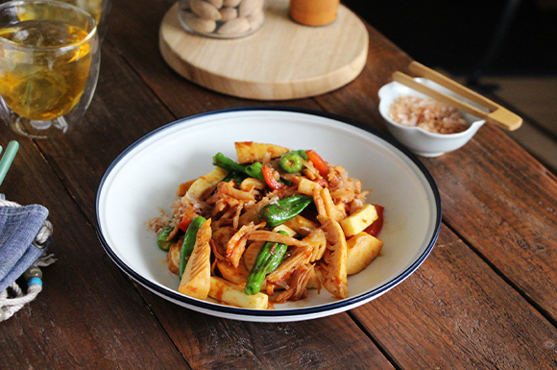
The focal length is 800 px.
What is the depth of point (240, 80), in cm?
73.1
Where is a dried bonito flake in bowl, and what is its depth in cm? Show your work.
Position in the image: (427, 114)
Opposite edges: (390, 107), (469, 125)
Size in the image = sqrt((469 - 390)^2 + (125 - 107)^2) = 81 px
Real size ≈ 7.1 cm
Distance = focal length * real size / size in the image = 800 * 7.1 / 81 = 70.1 cm
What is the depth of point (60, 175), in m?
0.651
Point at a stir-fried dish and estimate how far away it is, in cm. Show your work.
Position in the image: (268, 228)
Opposite edges: (158, 239), (381, 216)
Size in the image = sqrt((381 - 158)^2 + (239 - 216)^2) = 224 px
Real size ≈ 16.0 cm
Distance = focal length * real size / size in the image = 800 * 16.0 / 224 = 57.1 cm
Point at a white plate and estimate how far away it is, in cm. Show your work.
Position in the image: (283, 128)
Opposite edges: (99, 194), (439, 203)
Size in the image = sqrt((439 - 99)^2 + (203 - 194)^2) = 340 px
Real size ≈ 26.2 cm
Distance = focal length * real size / size in the image = 800 * 26.2 / 340 = 61.6 cm
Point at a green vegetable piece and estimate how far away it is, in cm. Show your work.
Position in the image: (265, 264)
Opposite edges: (246, 293), (285, 233)
Size in the image = sqrt((285 - 246)^2 + (293 - 233)^2) = 72 px
Real size ≈ 4.9 cm
Distance = focal length * real size / size in the image = 800 * 4.9 / 72 = 54.4 cm
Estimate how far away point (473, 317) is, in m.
0.568
